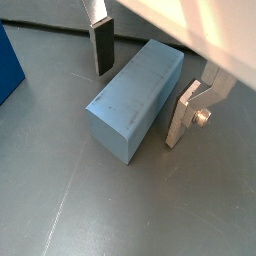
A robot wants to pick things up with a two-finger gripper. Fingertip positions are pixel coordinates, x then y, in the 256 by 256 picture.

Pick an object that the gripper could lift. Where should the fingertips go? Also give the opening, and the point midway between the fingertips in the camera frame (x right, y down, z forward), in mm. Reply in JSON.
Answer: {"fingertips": [[94, 95], [187, 106]], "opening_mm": 89, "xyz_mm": [15, -20, 149]}

